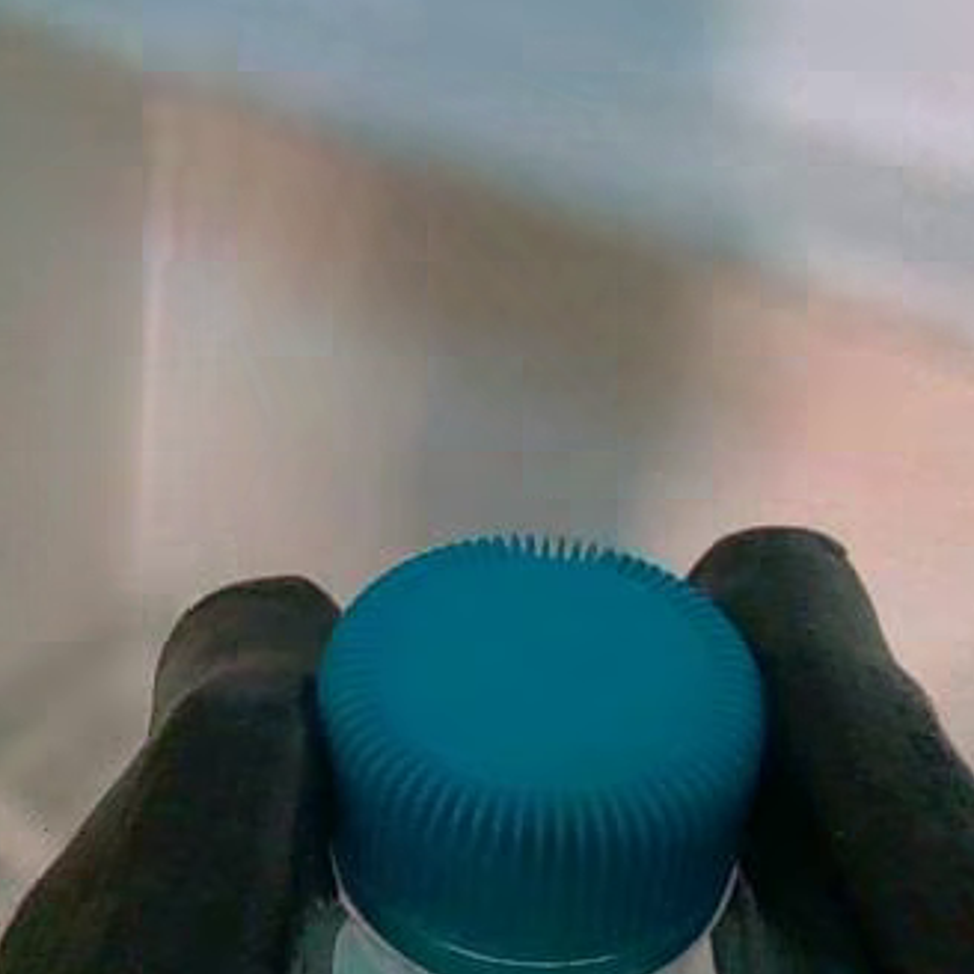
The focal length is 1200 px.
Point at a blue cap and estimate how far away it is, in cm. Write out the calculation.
Location: (541, 711)
Opposite edges: (337, 767), (755, 767)
Size in pixels = 755 - 337 = 418 px
Real size ≈ 2.6 cm
Distance = focal length × real size / size in pixels = 1200 × 2.6 / 418 = 7.5 cm
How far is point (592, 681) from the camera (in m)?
0.08
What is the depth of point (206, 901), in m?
0.06
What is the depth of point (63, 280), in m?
0.31
